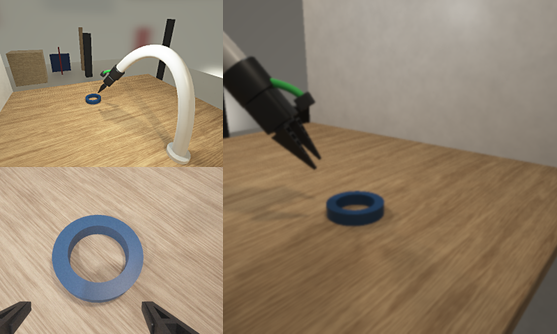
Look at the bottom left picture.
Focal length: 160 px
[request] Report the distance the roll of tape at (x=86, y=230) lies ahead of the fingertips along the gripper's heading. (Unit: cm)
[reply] Approx. 12.7cm
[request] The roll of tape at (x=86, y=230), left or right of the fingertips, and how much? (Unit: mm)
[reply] 15mm to the left
